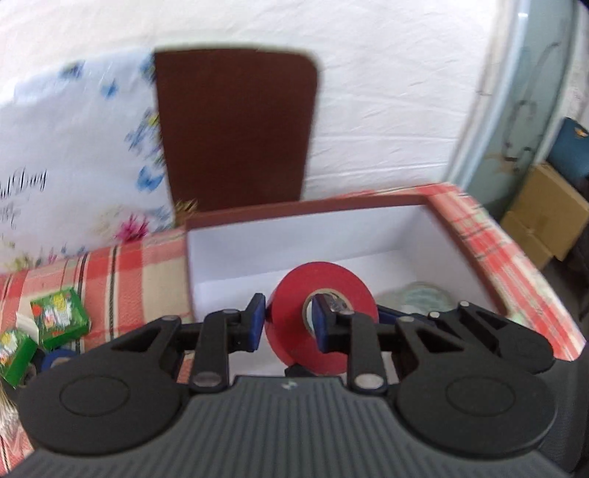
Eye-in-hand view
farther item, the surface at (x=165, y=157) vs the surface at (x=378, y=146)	the surface at (x=378, y=146)
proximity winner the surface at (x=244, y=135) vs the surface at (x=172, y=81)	the surface at (x=172, y=81)
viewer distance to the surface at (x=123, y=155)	26.9 centimeters
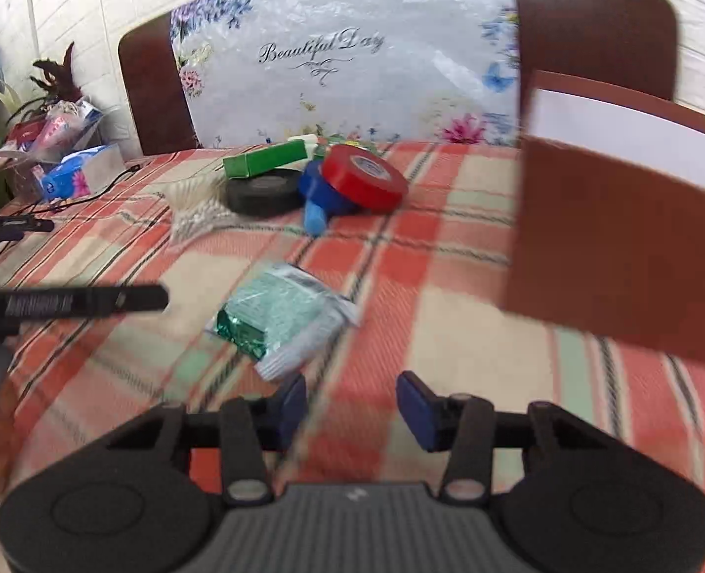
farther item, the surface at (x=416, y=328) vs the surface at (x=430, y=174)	the surface at (x=430, y=174)
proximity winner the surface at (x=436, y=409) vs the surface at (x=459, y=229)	the surface at (x=436, y=409)
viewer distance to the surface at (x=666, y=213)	11.0 centimeters
